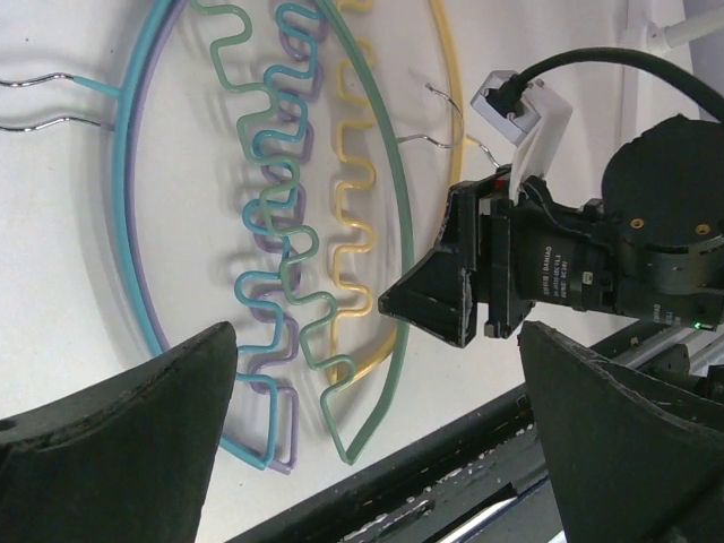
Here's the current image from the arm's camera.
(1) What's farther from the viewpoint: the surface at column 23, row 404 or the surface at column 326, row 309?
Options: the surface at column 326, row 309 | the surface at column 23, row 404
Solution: the surface at column 326, row 309
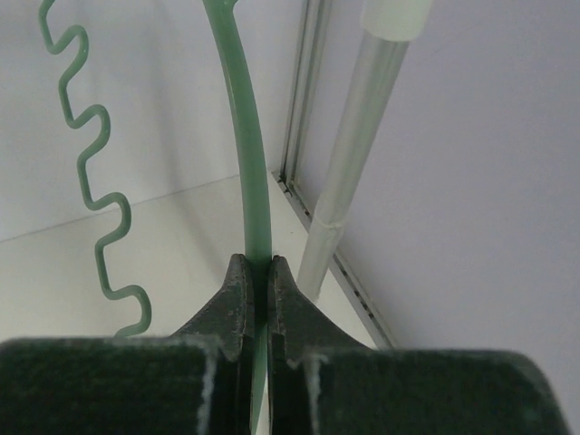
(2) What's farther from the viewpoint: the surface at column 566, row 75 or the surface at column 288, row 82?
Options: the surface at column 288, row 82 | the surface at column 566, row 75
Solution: the surface at column 288, row 82
